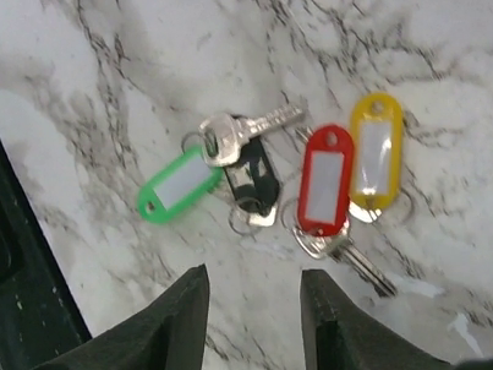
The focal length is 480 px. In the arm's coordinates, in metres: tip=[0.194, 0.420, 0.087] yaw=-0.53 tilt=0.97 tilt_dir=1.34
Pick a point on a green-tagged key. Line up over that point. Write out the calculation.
Green-tagged key: at (189, 178)
Going straight down, the gripper lands at: (320, 263)
Error right in the picture ≈ -0.064 m
Error up in the picture ≈ 0.039 m
Picture right, in the arm's axes = (cos(yaw), sin(yaw)) = (cos(-0.53), sin(-0.53)) = (0.863, -0.506)
Picture up, in the arm's axes = (-sin(yaw), cos(yaw)) = (0.506, 0.863)
Move = error right × picture right + error up × picture up = -0.064 × (0.863, -0.506) + 0.039 × (0.506, 0.863) = (-0.035, 0.066) m
New position = tip + move = (0.194, 0.420) + (-0.035, 0.066) = (0.159, 0.486) m
Distance to move = √((-0.035)² + 0.066²) = 0.075 m
Lined up before moving (within 0.02 m)? 0.075 ≥ 0.02, so no
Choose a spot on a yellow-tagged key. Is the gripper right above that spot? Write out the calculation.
Yellow-tagged key: at (378, 117)
Going straight down, the gripper lands at: (320, 263)
Error right in the picture ≈ 0.027 m
Error up in the picture ≈ 0.061 m
Picture right, in the arm's axes = (cos(yaw), sin(yaw)) = (cos(-0.53), sin(-0.53)) = (0.863, -0.506)
Picture up, in the arm's axes = (-sin(yaw), cos(yaw)) = (0.506, 0.863)
Move = error right × picture right + error up × picture up = 0.027 × (0.863, -0.506) + 0.061 × (0.506, 0.863) = (0.054, 0.039) m
New position = tip + move = (0.194, 0.420) + (0.054, 0.039) = (0.248, 0.459) m
Distance to move = √(0.054² + 0.039²) = 0.067 m
Lined up (within 0.02 m)? 0.067 ≥ 0.02, so no
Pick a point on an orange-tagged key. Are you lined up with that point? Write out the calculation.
Orange-tagged key: at (324, 200)
Going straight down, the gripper lands at: (320, 263)
Error right in the picture ≈ 0.004 m
Error up in the picture ≈ 0.028 m
Picture right, in the arm's axes = (cos(yaw), sin(yaw)) = (cos(-0.53), sin(-0.53)) = (0.863, -0.506)
Picture up, in the arm's axes = (-sin(yaw), cos(yaw)) = (0.506, 0.863)
Move = error right × picture right + error up × picture up = 0.004 × (0.863, -0.506) + 0.028 × (0.506, 0.863) = (0.018, 0.022) m
New position = tip + move = (0.194, 0.420) + (0.018, 0.022) = (0.212, 0.442) m
Distance to move = √(0.018² + 0.022²) = 0.028 m
Lined up (within 0.02 m)? 0.028 ≥ 0.02, so no
